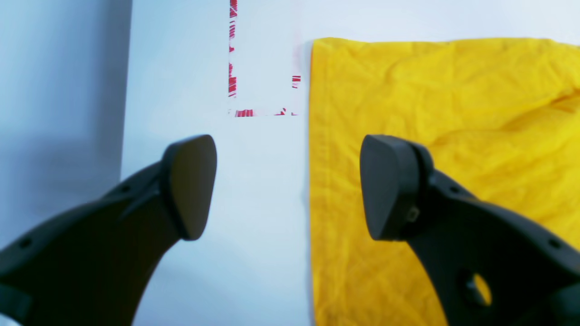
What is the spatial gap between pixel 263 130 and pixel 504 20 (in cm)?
25.5

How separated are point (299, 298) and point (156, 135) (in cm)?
26.0

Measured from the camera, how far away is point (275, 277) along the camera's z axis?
0.26m

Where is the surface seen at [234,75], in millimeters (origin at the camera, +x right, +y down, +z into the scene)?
(-72, -108, 295)

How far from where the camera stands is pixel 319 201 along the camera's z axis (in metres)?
0.25

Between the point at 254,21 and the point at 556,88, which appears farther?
the point at 254,21

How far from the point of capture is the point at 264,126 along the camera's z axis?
27.7 cm

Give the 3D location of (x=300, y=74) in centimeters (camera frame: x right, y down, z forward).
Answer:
(0.6, -10.1, 27.3)

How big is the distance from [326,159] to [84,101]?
1.372 ft

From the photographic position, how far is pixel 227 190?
0.28 metres

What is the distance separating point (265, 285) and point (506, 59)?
31.9 cm

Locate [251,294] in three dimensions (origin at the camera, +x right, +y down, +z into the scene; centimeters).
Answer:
(-4.6, 13.6, 26.1)

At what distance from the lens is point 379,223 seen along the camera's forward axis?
0.09 meters

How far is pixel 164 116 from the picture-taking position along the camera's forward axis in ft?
1.03

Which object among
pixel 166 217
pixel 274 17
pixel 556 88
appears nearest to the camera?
pixel 166 217

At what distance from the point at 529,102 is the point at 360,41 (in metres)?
0.16

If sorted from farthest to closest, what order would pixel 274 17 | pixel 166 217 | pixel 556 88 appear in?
pixel 274 17
pixel 556 88
pixel 166 217

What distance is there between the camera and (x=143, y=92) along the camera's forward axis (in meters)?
0.33

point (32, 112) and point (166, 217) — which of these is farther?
point (32, 112)

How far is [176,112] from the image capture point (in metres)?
0.31

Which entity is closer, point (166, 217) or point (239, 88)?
point (166, 217)

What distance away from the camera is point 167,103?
0.32m

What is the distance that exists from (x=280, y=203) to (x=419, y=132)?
15.5 centimetres
